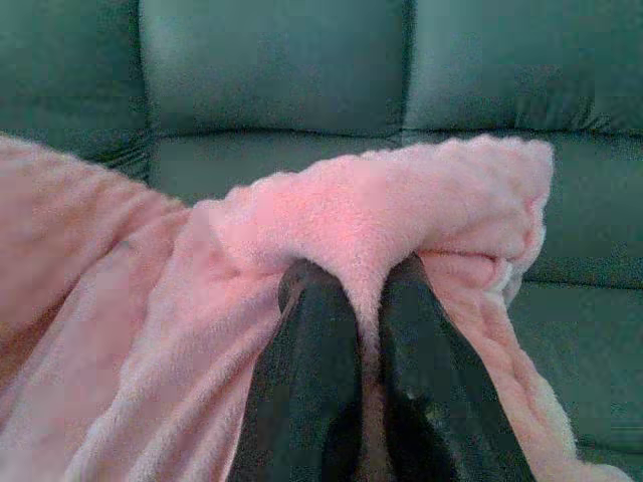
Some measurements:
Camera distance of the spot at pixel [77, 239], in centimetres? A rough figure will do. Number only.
14
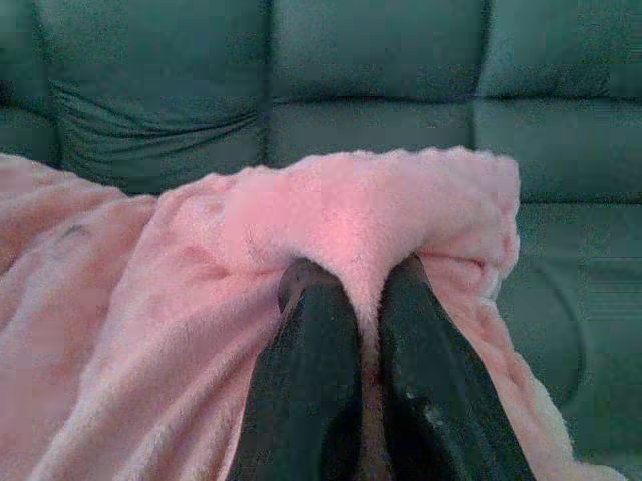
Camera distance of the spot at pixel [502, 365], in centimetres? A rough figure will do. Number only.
10
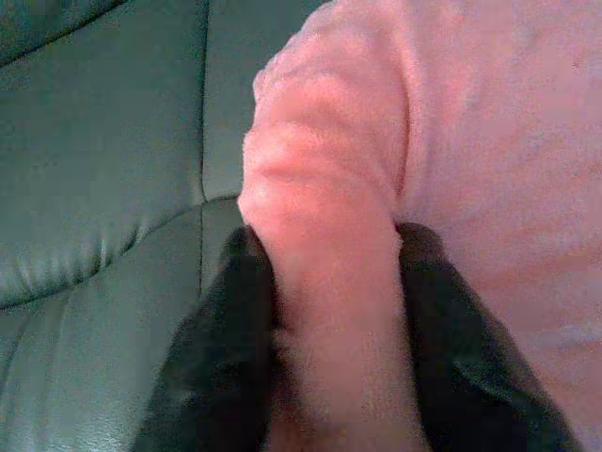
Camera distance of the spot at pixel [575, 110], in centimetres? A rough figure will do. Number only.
10
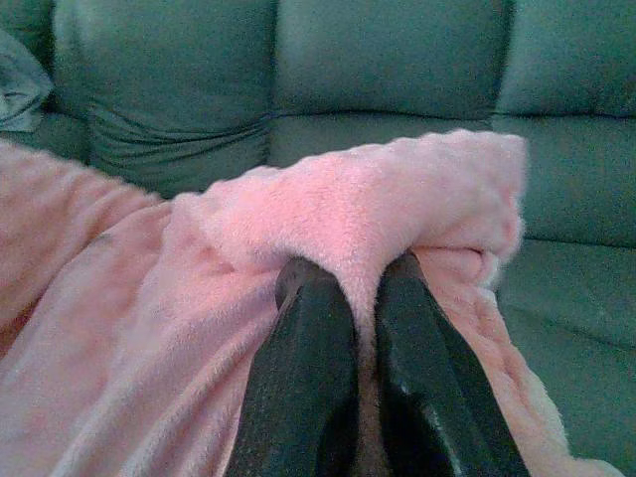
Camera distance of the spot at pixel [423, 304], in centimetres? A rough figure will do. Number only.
7
